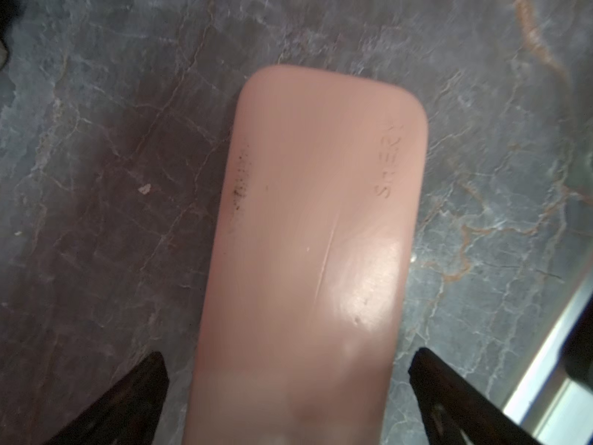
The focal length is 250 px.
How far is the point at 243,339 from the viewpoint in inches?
3.34

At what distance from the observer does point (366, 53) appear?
0.385 feet

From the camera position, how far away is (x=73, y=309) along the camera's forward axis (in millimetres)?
115

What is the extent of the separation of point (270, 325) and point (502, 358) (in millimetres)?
112

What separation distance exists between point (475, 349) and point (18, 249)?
0.716 ft

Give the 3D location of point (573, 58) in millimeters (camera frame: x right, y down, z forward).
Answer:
(129, -72, 119)

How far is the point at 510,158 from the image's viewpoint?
11.8 centimetres

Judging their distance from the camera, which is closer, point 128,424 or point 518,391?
point 128,424

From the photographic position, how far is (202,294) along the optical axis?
0.116 meters

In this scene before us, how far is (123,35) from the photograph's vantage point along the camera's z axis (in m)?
0.115

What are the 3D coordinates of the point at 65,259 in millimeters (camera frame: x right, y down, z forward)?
(-109, 16, 115)

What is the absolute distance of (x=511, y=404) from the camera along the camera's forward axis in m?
0.117

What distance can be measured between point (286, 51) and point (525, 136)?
0.118 metres

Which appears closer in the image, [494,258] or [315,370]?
[315,370]

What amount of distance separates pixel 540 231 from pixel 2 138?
10.06 inches

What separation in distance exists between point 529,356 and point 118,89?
22.4 cm

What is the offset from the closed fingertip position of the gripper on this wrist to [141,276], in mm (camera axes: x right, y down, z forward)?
(-70, -26, 20)

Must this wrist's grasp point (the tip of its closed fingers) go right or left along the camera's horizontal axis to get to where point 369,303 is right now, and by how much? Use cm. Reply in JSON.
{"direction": "right", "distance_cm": 2.8}

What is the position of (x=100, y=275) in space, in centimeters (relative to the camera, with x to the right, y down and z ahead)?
(-9.2, 2.3, 11.5)

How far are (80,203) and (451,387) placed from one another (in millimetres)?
162

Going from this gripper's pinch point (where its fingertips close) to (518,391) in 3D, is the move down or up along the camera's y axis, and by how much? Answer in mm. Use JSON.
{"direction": "down", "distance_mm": 23}

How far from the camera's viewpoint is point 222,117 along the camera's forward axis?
11.6 cm

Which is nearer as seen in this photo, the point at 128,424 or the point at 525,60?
the point at 128,424

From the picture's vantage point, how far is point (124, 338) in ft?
0.378

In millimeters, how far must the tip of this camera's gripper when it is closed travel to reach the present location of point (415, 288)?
65
